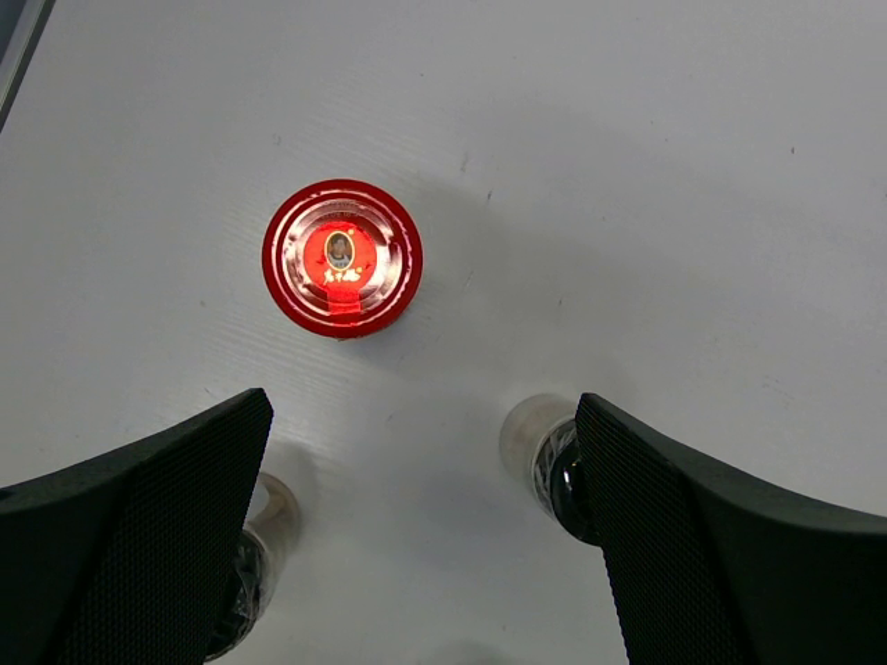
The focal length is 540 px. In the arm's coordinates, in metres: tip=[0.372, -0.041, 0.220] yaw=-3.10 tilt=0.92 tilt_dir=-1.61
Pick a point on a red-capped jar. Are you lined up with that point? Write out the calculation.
Red-capped jar: at (343, 245)
Going straight down, the gripper lands at: (401, 373)
Offset right in the image ≈ -0.028 m
Offset up in the image ≈ 0.057 m
Image right, in the arm's axes = (cos(yaw), sin(yaw)) = (cos(-3.10), sin(-3.10)) = (-0.999, -0.042)
Image up, in the arm's axes = (-sin(yaw), cos(yaw)) = (0.042, -0.999)
Move = offset right × image right + offset up × image up = -0.028 × (-0.999, -0.042) + 0.057 × (0.042, -0.999) = (0.030, -0.056) m
New position = tip + move = (0.372, -0.041) + (0.030, -0.056) = (0.402, -0.097) m
Distance to move = √(0.030² + (-0.056)²) = 0.064 m
Lined up (within 0.02 m)? 0.064 ≥ 0.02, so no
